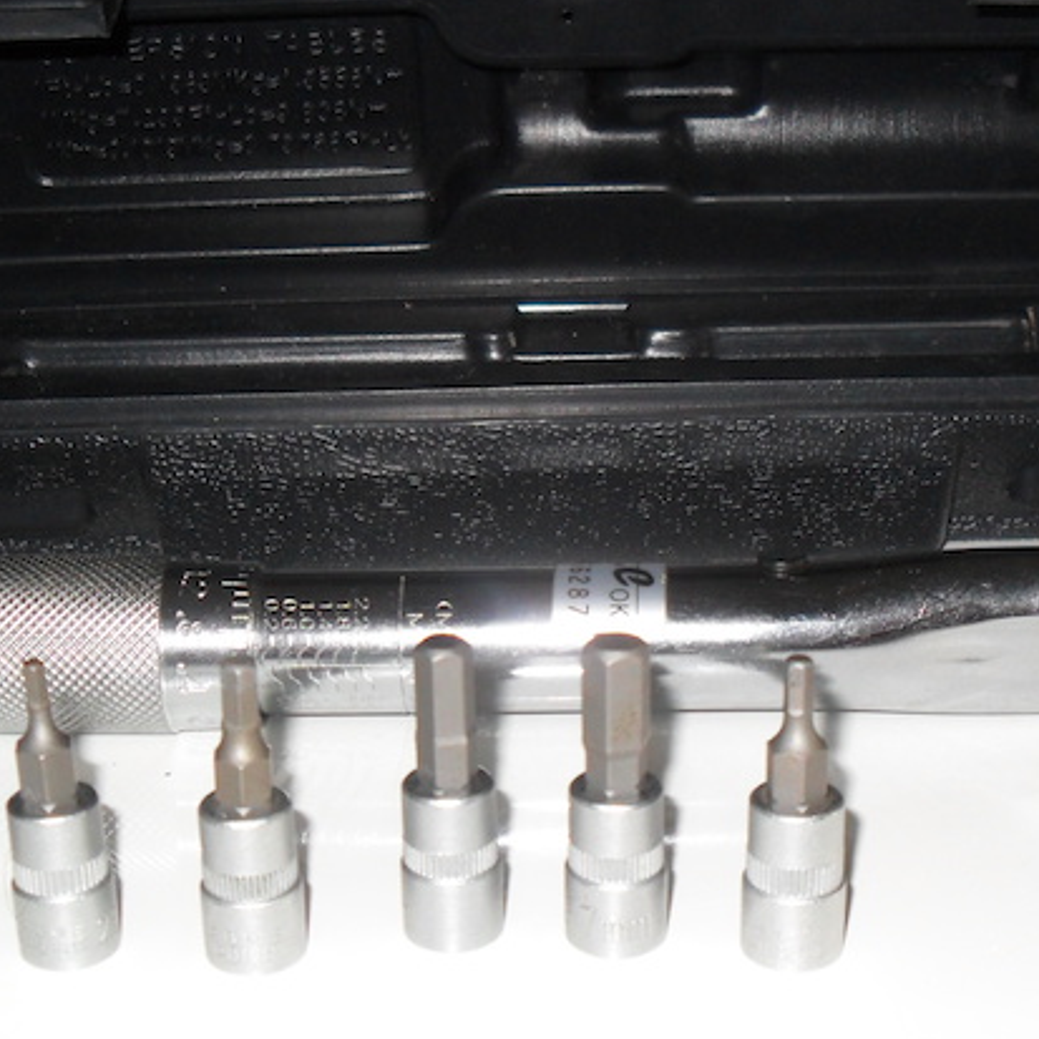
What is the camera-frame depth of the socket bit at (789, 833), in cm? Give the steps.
Opposite edges: (809, 658), (791, 972)
Real span across the view ≈ 3.6 cm
Span in the image = √((809 - 791)² + (972 - 658)²) = 315 px
Focal length ≈ 2030 px
Depth = focal length × real span / span in the image = 2030 × 3.6 / 315 = 23.2 cm
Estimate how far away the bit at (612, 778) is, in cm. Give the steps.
Opposite edges: (618, 635), (618, 960)
Real span across the view ≈ 3.8 cm
Span in the image = 960 - 635 = 325 px
Depth = focal length × real span / span in the image = 2030 × 3.8 / 325 = 23.7 cm
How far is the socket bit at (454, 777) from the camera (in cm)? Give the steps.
Opposite edges: (456, 637), (454, 952)
Real span across the view ≈ 3.7 cm
Span in the image = √((456 - 454)² + (952 - 637)²) = 315 px
Depth = focal length × real span / span in the image = 2030 × 3.7 / 315 = 23.8 cm
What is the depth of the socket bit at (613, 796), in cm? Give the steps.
Opposite edges: (619, 635), (619, 960)
Real span across the view ≈ 3.8 cm
Span in the image = 960 - 635 = 325 px
Depth = focal length × real span / span in the image = 2030 × 3.8 / 325 = 23.7 cm
